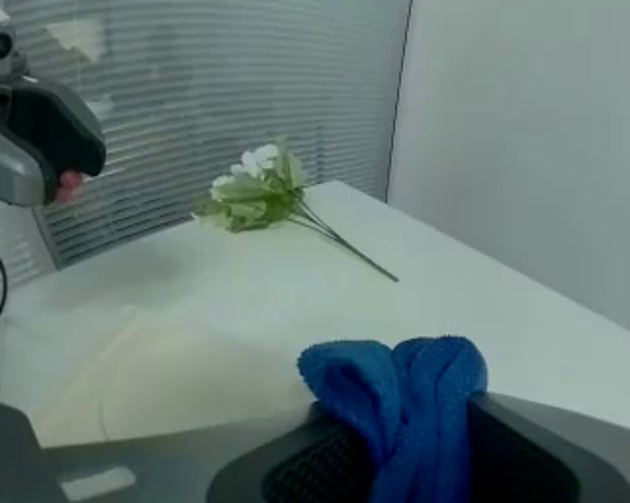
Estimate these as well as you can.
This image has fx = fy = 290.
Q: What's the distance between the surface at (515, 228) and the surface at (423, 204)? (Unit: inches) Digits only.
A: 14.4
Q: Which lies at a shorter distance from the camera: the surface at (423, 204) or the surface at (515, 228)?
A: surface at (515, 228)
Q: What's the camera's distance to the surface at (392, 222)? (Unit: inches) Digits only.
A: 19.1
